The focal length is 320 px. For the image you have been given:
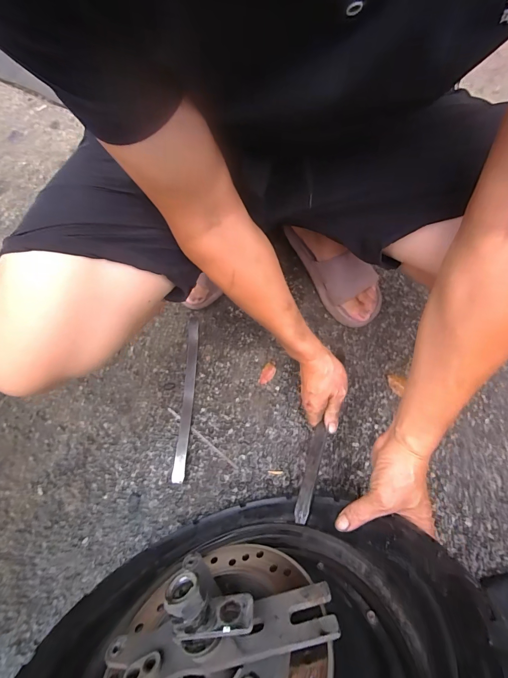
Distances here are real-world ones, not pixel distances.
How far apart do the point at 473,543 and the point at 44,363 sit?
61.7 cm

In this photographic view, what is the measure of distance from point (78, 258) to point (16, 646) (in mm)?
557

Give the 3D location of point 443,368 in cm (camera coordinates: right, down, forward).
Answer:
(17.6, 2.7, 29.6)

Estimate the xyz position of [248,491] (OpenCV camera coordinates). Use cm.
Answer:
(-0.9, 24.3, 51.0)

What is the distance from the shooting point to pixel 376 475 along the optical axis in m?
0.352

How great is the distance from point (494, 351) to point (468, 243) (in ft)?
0.300

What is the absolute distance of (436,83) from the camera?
7.48 inches

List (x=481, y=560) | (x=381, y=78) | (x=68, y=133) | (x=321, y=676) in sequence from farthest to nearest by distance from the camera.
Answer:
1. (x=68, y=133)
2. (x=481, y=560)
3. (x=321, y=676)
4. (x=381, y=78)

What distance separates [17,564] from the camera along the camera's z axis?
49.4 cm

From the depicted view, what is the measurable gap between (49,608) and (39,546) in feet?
0.276

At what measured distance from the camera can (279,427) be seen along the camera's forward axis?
0.542 meters

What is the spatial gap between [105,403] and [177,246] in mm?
356

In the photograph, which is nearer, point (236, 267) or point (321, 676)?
point (321, 676)

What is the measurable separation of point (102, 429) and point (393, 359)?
0.530 m

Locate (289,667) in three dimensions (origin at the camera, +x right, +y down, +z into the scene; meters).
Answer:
(0.025, 0.234, 0.228)

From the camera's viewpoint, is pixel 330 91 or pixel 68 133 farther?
pixel 68 133

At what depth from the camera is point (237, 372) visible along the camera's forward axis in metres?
0.579

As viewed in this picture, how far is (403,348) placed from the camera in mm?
579

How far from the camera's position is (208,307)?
62.0cm

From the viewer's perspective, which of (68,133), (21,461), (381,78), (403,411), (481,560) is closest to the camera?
(381,78)

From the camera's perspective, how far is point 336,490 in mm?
503

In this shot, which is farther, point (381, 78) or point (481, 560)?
point (481, 560)

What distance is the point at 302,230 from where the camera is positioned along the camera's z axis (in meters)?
0.563
